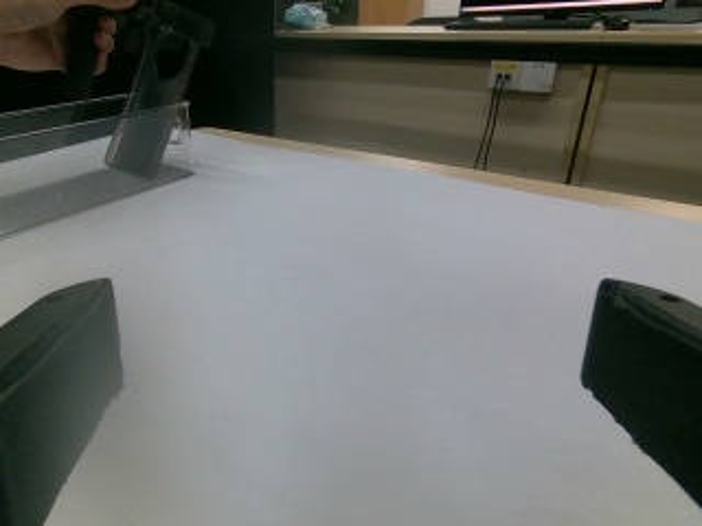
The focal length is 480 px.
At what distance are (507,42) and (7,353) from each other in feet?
4.024

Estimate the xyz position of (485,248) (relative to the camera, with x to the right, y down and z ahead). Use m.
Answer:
(0.093, -0.010, 0.341)

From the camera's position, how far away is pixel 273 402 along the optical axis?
206 millimetres

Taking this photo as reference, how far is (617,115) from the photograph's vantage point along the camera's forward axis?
4.572 feet

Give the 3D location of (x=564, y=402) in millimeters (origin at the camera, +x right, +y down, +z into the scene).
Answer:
(90, 59, 212)

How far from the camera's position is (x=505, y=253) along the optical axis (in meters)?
0.334

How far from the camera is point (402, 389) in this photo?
21.6 centimetres

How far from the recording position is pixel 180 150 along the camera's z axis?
459 millimetres

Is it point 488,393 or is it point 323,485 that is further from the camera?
point 488,393

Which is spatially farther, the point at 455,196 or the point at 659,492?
the point at 455,196

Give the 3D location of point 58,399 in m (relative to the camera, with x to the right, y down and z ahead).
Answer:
(-0.042, 0.020, 0.065)

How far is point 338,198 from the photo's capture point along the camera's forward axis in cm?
42.6

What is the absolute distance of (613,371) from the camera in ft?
0.286

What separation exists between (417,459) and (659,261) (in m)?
0.237

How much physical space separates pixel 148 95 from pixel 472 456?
43.6cm

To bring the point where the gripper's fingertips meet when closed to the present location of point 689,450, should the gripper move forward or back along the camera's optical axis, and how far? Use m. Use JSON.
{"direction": "back", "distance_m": 0.039}

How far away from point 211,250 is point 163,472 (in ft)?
0.601

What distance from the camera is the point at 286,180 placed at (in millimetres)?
465

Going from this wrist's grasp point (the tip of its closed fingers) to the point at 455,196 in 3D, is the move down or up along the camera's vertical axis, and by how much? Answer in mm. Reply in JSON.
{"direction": "up", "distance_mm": 66}

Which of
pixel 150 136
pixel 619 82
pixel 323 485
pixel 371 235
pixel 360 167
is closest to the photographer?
pixel 323 485

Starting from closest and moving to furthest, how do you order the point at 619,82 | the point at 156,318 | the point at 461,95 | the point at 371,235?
the point at 156,318, the point at 371,235, the point at 619,82, the point at 461,95

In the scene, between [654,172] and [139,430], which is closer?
[139,430]

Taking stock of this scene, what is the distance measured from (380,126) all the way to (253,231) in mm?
1390

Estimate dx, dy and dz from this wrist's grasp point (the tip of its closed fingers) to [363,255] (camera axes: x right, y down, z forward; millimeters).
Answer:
(9, -12, 217)

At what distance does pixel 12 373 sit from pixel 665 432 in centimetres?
9.4

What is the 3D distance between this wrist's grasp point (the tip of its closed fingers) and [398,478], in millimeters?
97

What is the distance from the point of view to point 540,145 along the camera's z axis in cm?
148.9
